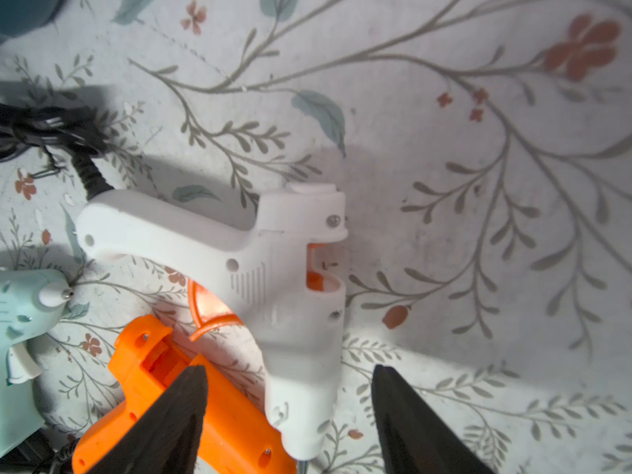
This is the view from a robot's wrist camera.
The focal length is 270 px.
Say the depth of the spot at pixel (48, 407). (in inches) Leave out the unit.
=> 7.1
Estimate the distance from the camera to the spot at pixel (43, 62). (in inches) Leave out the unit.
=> 4.5
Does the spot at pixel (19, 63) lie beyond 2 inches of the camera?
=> yes
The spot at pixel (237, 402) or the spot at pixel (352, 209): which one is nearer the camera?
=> spot at pixel (352, 209)
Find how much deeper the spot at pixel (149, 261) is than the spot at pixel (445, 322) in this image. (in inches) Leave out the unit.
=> 0.8
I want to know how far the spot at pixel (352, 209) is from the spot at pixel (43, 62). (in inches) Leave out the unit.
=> 6.4
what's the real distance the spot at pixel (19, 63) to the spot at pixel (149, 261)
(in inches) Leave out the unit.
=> 4.5
